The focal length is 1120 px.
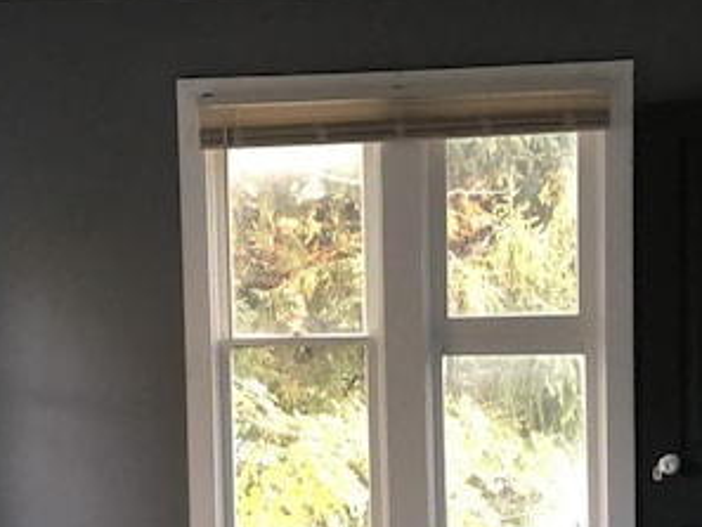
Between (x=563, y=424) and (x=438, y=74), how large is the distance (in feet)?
3.78

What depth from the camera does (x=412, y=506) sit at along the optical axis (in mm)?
3510

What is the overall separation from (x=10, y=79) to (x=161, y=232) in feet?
2.24

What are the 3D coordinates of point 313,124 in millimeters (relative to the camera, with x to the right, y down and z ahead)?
(-117, -423, 3429)

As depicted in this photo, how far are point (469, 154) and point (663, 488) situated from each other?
45.8 inches

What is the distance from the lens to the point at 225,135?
344 cm

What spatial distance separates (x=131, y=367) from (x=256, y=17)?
1162 millimetres

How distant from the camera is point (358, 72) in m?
3.49

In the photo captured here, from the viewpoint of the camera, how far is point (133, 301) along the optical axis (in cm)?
351

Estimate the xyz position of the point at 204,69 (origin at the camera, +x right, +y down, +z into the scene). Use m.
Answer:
(-0.46, -0.60, 3.50)

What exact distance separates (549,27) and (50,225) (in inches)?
65.4

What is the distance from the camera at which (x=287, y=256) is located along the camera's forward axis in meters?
3.55

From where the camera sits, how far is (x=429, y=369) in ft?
11.5

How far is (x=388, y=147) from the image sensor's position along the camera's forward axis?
347 centimetres

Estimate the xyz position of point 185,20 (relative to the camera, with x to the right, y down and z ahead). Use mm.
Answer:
(-516, -756, 3493)

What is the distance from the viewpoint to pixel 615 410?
3.47 m

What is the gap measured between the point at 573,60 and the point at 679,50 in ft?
1.04

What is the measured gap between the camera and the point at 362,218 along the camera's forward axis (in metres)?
3.53
